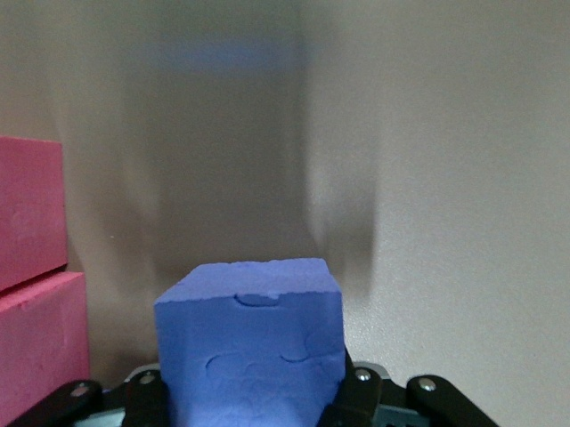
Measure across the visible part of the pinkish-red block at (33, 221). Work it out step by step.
Physical span ≈ 5.9 cm
Endpoints: (33, 140), (33, 277)
Span in pixels = 277 - 140 = 137 px
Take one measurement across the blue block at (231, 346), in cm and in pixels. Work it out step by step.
Physical span ≈ 5.7 cm
Endpoints: (160, 351), (343, 340)
Span in pixels = sqrt((343 - 160)^2 + (351 - 340)^2) = 183 px
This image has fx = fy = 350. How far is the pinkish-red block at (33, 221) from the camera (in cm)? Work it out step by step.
Distance from the camera = focal length * physical span / span in pixels = 350 * 5.9 / 137 = 15.1 cm
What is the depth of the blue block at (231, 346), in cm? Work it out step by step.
Distance from the camera = focal length * physical span / span in pixels = 350 * 5.7 / 183 = 10.9 cm
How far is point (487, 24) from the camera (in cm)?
15.7
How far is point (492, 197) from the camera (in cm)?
16.6
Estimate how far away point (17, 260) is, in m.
0.137
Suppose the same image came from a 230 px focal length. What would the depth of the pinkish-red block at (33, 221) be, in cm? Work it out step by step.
Distance from the camera = focal length * physical span / span in pixels = 230 * 5.9 / 137 = 9.9 cm
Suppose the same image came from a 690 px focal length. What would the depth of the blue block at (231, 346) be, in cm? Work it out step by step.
Distance from the camera = focal length * physical span / span in pixels = 690 * 5.7 / 183 = 21.5 cm
